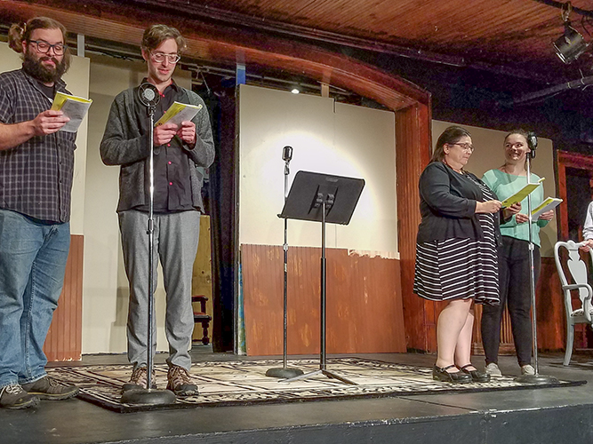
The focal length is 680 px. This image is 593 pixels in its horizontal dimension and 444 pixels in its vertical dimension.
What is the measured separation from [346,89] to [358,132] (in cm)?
46

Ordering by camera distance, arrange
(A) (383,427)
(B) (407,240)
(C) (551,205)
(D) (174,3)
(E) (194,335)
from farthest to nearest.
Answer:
(E) (194,335), (B) (407,240), (D) (174,3), (C) (551,205), (A) (383,427)

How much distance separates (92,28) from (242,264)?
7.25 ft

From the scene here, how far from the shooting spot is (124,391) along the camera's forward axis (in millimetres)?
2658

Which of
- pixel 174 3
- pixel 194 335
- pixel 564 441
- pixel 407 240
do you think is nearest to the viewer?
pixel 564 441

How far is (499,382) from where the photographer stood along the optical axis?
355 cm

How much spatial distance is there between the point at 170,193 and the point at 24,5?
2.91 meters

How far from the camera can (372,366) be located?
463cm

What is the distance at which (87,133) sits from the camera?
5724 millimetres

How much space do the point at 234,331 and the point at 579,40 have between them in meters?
3.80

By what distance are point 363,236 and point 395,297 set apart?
647 millimetres

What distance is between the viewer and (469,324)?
12.2 ft

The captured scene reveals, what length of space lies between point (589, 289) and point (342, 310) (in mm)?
2077

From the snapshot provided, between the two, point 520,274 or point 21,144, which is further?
point 520,274

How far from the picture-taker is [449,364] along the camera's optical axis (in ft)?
11.7

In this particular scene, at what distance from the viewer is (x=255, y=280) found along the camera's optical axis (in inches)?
230

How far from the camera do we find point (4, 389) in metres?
2.56

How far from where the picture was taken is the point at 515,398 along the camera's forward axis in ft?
9.87

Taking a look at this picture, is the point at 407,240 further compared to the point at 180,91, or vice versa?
the point at 407,240

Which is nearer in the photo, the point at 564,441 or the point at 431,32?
the point at 564,441

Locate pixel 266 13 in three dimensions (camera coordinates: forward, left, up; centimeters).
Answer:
(573, 25, 174)

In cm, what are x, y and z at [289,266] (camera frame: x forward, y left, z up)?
(599, 6, -39)

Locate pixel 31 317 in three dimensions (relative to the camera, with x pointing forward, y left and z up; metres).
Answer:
(2.74, 1.05, -0.38)
